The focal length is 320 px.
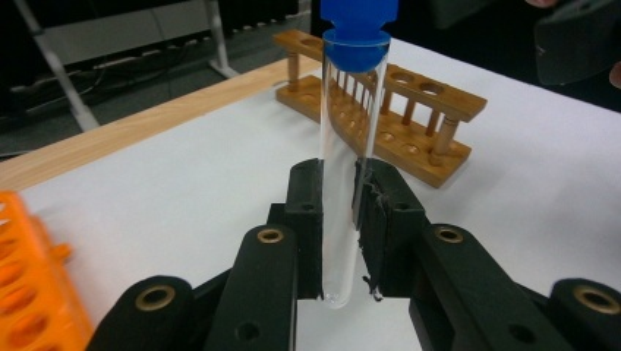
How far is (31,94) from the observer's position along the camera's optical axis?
165.0cm

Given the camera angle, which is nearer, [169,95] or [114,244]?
[114,244]

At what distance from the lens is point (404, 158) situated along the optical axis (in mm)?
323

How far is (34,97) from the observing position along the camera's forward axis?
5.343ft

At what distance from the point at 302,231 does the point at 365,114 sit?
0.032 meters

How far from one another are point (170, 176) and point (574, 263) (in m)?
0.366

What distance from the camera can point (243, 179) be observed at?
31.8 cm

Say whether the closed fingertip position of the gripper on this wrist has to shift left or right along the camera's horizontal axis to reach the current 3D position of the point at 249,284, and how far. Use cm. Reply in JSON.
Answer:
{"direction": "left", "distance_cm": 2.1}

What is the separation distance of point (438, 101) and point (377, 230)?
0.223 meters

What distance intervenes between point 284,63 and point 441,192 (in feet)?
1.226

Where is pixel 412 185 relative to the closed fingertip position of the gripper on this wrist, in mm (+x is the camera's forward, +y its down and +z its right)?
(202, 1, 91)

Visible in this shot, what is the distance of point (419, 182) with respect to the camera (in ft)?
1.043

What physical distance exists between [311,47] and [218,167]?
16.4 centimetres

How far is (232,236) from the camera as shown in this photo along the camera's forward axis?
0.878ft

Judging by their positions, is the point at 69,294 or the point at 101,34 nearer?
the point at 69,294

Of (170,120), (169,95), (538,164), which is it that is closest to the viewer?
(538,164)

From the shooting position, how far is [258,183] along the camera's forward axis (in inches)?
12.35

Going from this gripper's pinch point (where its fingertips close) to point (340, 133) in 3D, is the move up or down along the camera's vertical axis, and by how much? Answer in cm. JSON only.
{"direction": "up", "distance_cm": 1.7}

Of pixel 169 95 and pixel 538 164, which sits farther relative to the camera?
pixel 169 95

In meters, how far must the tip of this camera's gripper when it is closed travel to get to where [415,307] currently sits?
0.047

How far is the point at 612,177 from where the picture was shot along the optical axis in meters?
0.329

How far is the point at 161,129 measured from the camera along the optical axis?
0.412m

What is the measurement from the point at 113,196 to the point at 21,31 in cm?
190.0

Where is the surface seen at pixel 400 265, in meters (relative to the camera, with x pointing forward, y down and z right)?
(0.079, 0.022, 0.022)

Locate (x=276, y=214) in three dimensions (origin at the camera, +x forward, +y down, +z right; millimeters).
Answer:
(87, 10, -9)

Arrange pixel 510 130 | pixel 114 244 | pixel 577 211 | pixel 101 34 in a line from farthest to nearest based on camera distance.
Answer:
pixel 101 34 → pixel 510 130 → pixel 577 211 → pixel 114 244

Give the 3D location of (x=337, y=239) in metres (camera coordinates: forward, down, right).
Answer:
(0.091, 0.018, 0.008)
